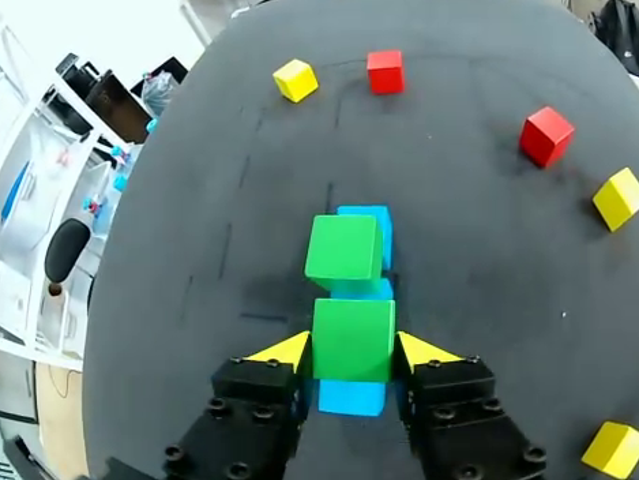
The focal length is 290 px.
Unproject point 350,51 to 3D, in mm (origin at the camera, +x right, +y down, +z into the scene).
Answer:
(31, -222, 284)

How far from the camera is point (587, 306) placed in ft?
0.389

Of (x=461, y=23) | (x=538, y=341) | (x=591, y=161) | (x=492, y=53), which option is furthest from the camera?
(x=461, y=23)

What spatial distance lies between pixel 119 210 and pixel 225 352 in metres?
0.257

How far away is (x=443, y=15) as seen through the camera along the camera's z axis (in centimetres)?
27.5

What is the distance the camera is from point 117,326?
23.6 cm

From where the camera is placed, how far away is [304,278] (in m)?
0.192

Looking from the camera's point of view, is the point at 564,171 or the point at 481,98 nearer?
the point at 564,171

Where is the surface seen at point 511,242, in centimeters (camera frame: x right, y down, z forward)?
(12.2, 0.3, 15.4)

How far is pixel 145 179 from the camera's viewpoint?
1.023ft

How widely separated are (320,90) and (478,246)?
21.5 cm

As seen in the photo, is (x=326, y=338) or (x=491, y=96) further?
(x=491, y=96)

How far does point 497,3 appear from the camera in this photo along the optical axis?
263mm

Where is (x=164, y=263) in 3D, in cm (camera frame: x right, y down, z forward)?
(-14.7, 2.4, 24.2)

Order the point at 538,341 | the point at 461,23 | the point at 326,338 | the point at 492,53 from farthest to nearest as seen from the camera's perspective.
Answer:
the point at 461,23 > the point at 492,53 > the point at 538,341 > the point at 326,338

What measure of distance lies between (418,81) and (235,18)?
0.522m

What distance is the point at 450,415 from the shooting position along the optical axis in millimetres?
56

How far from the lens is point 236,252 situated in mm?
219

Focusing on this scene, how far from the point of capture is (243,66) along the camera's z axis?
1.143 ft

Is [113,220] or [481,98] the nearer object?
[481,98]

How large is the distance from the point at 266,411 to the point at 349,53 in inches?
13.50

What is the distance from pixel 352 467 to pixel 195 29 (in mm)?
3078

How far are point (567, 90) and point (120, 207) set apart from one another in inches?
21.18
